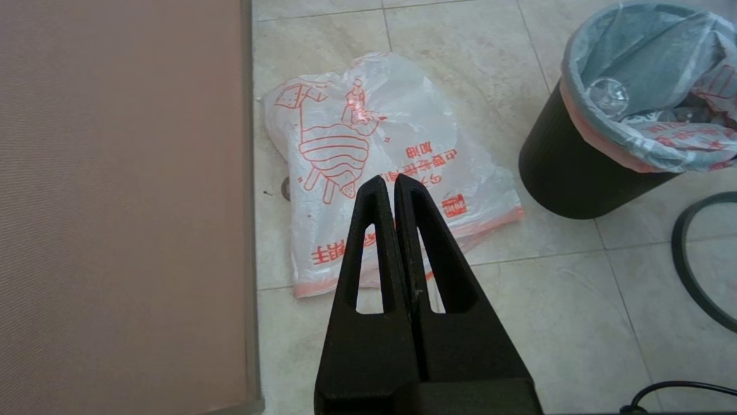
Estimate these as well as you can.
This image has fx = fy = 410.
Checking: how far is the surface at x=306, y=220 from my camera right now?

26 inches

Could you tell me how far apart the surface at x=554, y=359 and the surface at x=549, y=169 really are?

12 inches

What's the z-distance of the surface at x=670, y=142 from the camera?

19 inches

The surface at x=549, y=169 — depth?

27 inches

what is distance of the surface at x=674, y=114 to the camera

24 inches

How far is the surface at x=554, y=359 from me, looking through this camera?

26 inches

